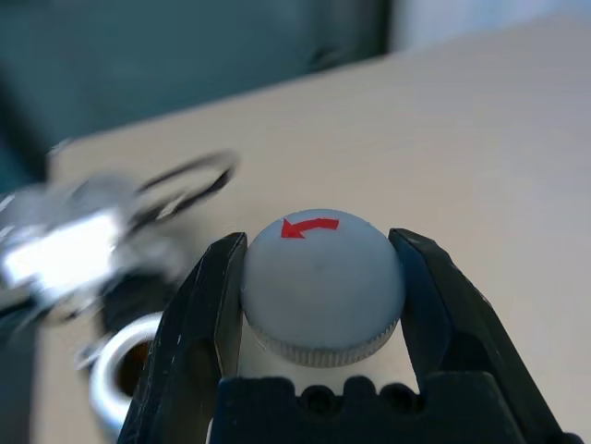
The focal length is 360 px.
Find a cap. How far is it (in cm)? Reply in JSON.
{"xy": [323, 288], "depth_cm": 10.3}
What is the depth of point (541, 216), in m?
0.40
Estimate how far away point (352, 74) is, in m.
0.75
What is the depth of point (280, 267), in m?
0.11
